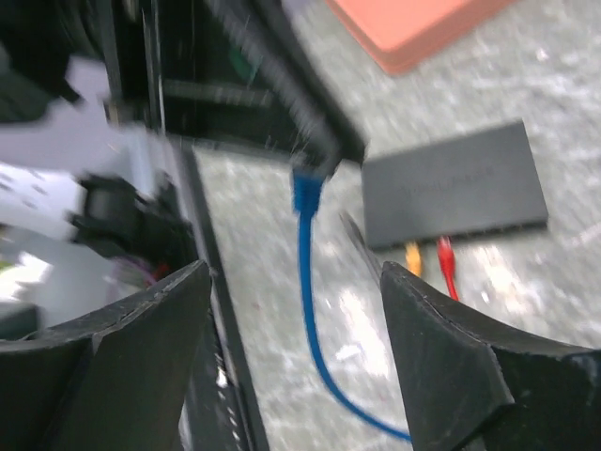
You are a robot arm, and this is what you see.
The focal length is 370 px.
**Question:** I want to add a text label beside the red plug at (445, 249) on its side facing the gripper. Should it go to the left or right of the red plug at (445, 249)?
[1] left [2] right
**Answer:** [1] left

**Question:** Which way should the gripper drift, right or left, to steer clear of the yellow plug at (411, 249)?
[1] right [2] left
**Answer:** [2] left

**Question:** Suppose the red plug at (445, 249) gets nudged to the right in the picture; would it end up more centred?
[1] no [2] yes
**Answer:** [1] no

